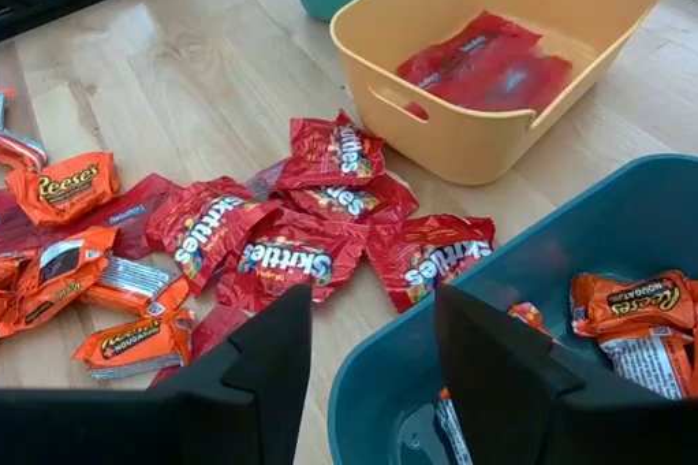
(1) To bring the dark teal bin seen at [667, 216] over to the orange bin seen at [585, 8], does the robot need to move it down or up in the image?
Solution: up
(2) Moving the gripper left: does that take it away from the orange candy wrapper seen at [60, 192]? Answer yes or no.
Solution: no
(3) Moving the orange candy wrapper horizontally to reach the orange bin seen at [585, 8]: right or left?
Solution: right
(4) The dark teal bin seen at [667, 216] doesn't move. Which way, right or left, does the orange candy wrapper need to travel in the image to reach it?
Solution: right
